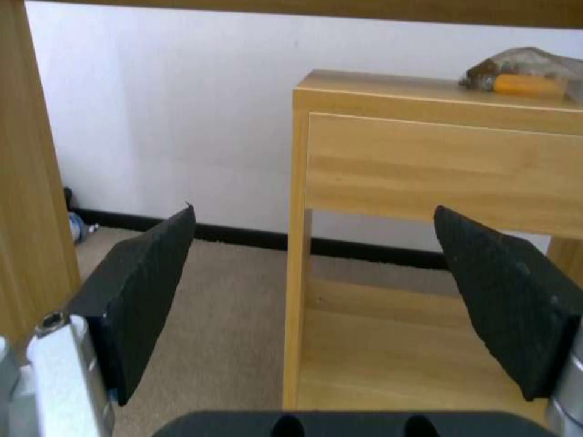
**Question:** Estimate the camera's range to the surface at (302, 30). Report lengths in cm. Answer in JSON.
**Answer:** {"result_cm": 85.0}

**Question:** Measure the straight-line distance from the surface at (19, 163) to the surface at (181, 303). Report lengths in cm. Answer in JSON.
**Answer:** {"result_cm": 44.6}

**Question:** hey which is further back, the surface at (19, 163) or the surface at (496, 76)
Answer in JSON.
**Answer:** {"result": "surface at (19, 163)"}

**Question:** The surface at (181, 303) and the surface at (503, 183): which one is nearer to the camera? Answer in JSON.
**Answer:** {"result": "surface at (503, 183)"}

**Question:** Taking depth into account, what's the distance between the surface at (302, 30) and the surface at (110, 181)? Report lengths in cm. Answer in JSON.
**Answer:** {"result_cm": 79.3}

**Question:** Would you say the surface at (110, 181) sits under 79 cm away from the camera? Answer in JSON.
**Answer:** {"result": false}

**Question:** Does the surface at (163, 158) sit beyond the 57 cm mark from the camera? Answer in JSON.
**Answer:** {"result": true}

**Question:** How long would a straight line from the surface at (503, 183) to the surface at (496, 76) be? Report lengths in cm. Answer in JSON.
**Answer:** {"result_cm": 16.7}

